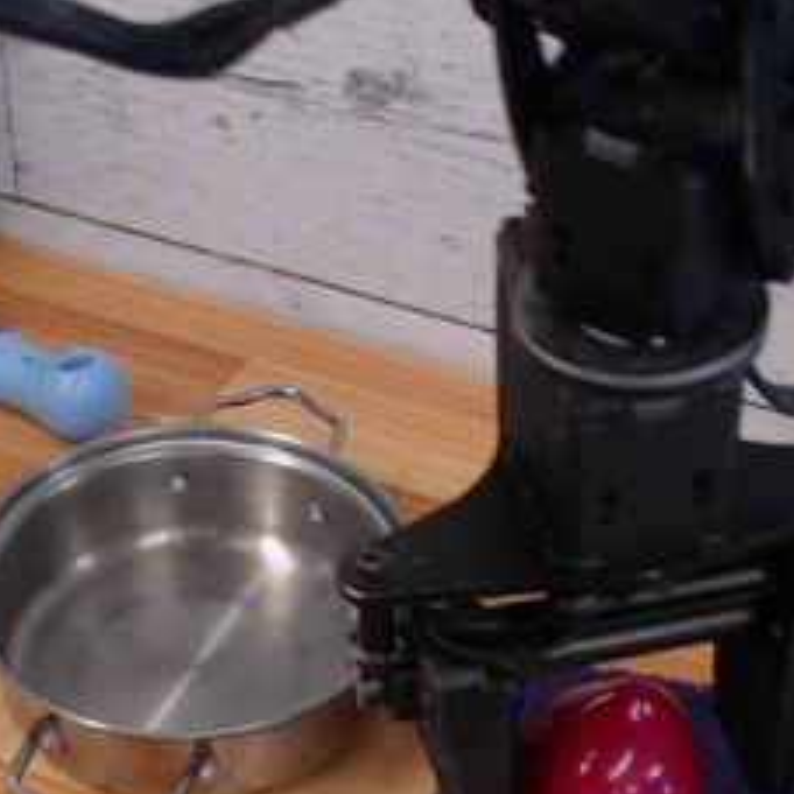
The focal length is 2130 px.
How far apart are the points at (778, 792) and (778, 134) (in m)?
0.144
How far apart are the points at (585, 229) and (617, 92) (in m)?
0.020
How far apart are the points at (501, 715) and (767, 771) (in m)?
0.063
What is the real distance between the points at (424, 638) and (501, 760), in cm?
2.8
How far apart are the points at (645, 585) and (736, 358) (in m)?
0.048
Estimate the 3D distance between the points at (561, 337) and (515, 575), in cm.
4.6
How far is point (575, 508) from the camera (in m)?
0.348
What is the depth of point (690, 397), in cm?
33.6
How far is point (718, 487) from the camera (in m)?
0.350
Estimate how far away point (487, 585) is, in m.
0.357
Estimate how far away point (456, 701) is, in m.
0.365
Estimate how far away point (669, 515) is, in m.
0.351
